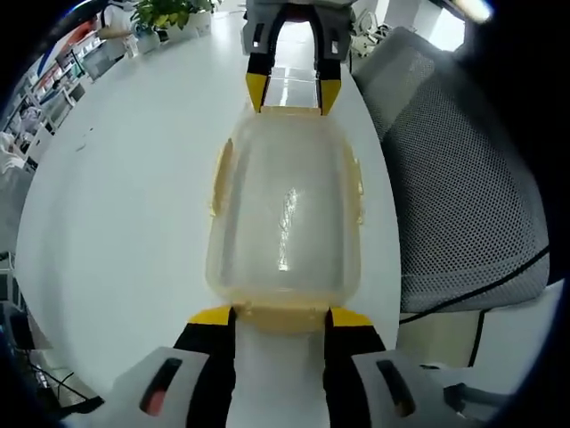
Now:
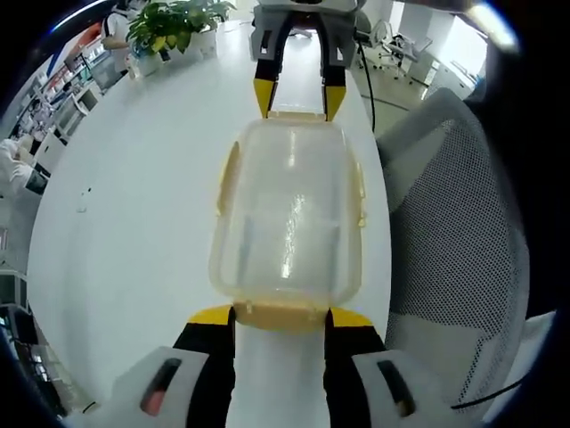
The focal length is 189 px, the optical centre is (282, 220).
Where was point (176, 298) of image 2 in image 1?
[167, 170]
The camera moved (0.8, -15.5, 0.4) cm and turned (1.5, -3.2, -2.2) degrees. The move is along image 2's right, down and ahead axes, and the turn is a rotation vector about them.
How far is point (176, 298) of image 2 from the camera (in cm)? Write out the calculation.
Same point in image 1: (167, 170)
Lens distortion: too large to triangulate
Estimated depth ≈ 19.4 cm
